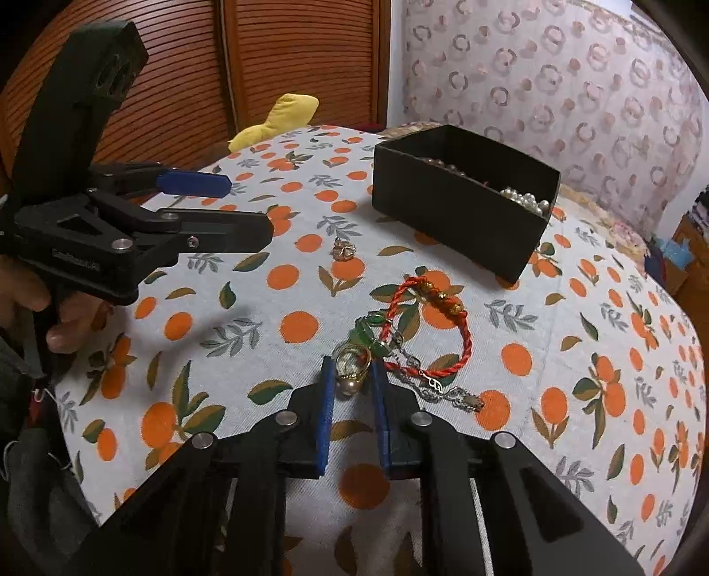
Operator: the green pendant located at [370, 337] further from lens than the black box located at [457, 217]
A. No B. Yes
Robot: A
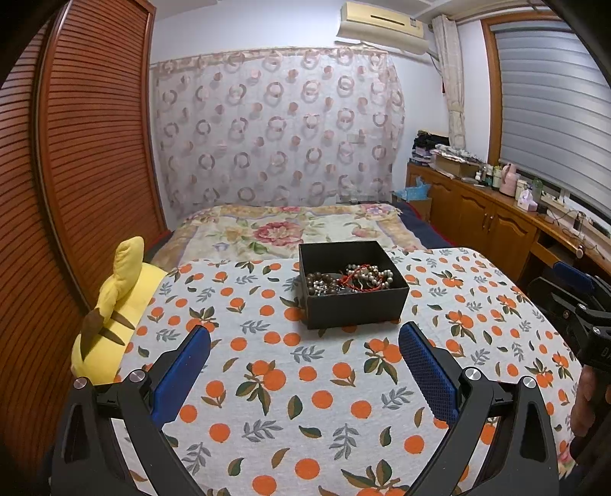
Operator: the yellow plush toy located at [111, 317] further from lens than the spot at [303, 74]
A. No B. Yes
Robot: A
